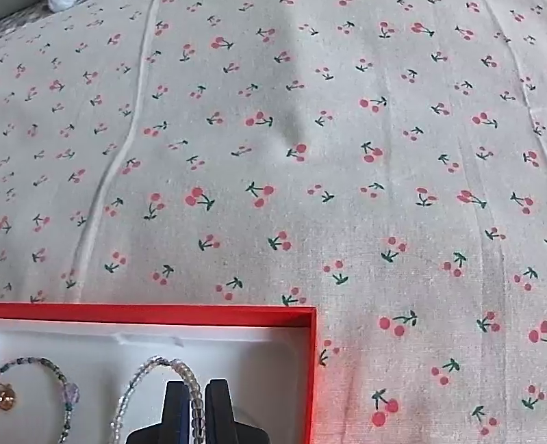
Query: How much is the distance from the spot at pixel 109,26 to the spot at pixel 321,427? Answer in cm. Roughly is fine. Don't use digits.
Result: thirty-seven centimetres
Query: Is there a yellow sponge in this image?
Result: no
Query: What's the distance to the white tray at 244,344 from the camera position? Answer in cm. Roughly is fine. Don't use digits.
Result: sixteen centimetres
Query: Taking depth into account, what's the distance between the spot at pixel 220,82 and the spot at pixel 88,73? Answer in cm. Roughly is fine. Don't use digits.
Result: thirteen centimetres
